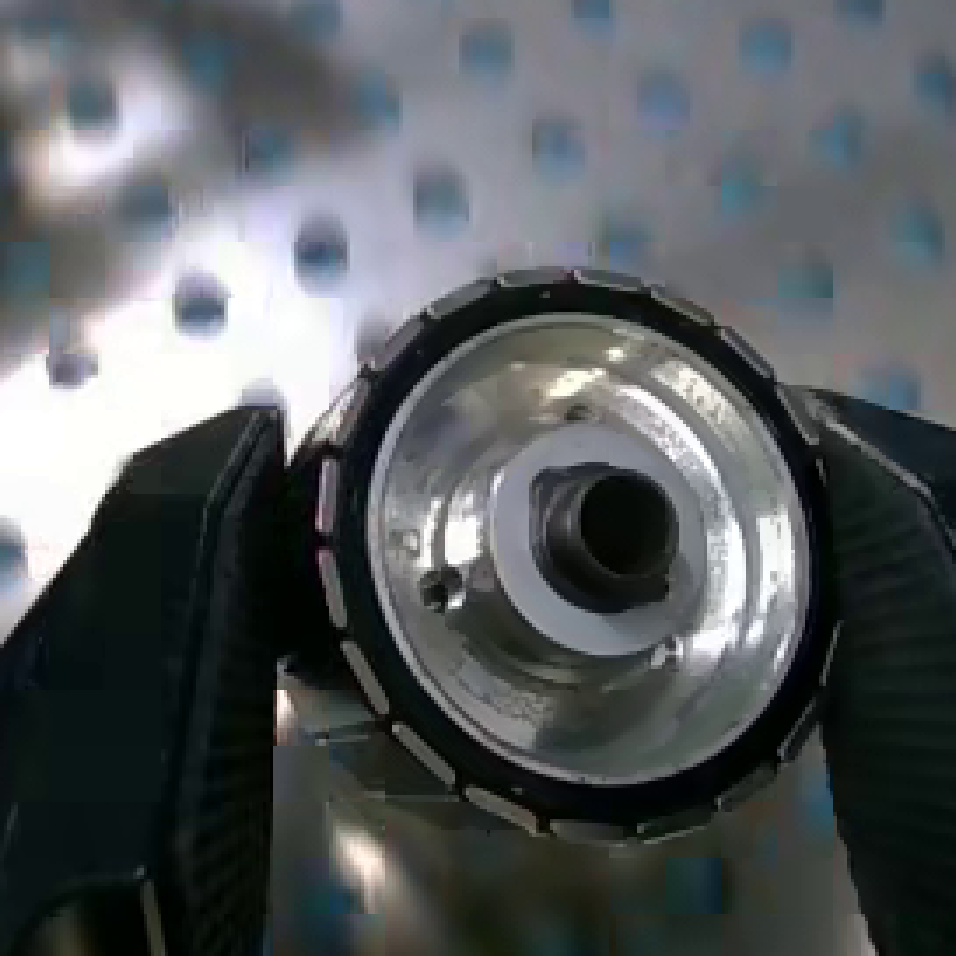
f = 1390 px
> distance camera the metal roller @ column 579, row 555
approximately 88 millimetres
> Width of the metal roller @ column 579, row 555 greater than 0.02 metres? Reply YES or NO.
YES
